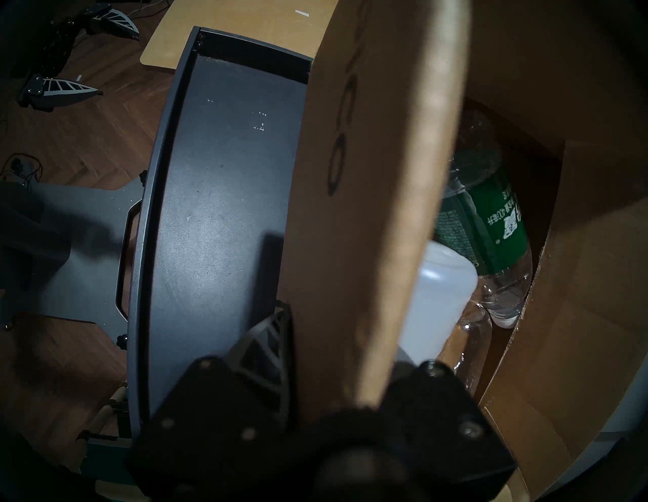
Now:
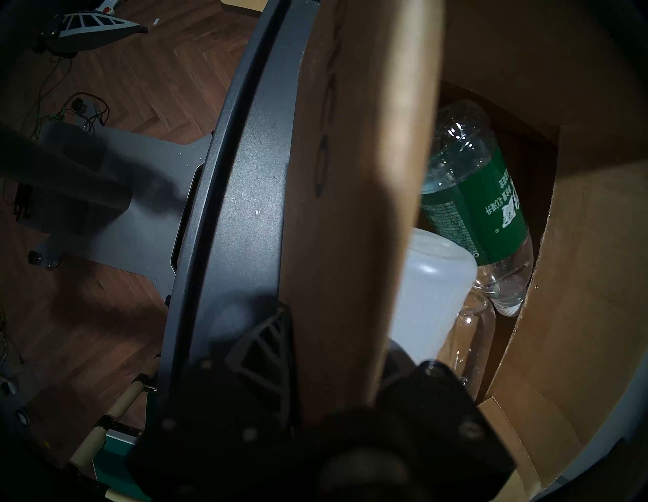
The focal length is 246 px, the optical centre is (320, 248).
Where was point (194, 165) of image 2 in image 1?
[126, 207]
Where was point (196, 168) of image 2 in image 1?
[128, 210]
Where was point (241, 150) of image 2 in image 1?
[170, 175]
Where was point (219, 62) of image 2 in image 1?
[139, 111]
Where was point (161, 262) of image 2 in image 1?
[107, 305]
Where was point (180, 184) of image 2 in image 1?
[115, 228]
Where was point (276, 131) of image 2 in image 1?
[195, 159]
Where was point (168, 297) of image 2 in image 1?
[119, 336]
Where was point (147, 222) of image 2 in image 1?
[88, 269]
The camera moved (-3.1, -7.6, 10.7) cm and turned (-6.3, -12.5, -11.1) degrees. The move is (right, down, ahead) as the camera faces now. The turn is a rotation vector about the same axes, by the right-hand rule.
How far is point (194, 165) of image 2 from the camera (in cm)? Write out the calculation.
In image 1: (126, 207)
Lens distortion: too large to triangulate
Depth ~ 94.2 cm
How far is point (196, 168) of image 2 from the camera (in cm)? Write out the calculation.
In image 1: (128, 210)
Lens distortion: too large to triangulate
Depth ~ 94.5 cm
